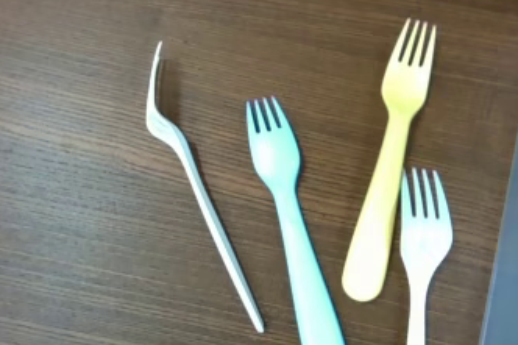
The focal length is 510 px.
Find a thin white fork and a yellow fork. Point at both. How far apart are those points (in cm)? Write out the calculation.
Thin white fork: pixel (426, 222), depth ~ 26.6 cm
Yellow fork: pixel (409, 69), depth ~ 28.7 cm
Offset across the image ~ 8.6 cm
Depth offset = 28.7 - 26.6 = 2.1 cm
Total distance = sqrt(offset across the image**2 + depth offset**2) = sqrt(8.6**2 + 2.1**2) = 8.9 cm
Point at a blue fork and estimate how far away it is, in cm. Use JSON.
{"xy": [270, 133], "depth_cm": 27.6}
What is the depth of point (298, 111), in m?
0.290
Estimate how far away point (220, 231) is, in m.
0.275
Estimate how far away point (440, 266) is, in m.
0.274
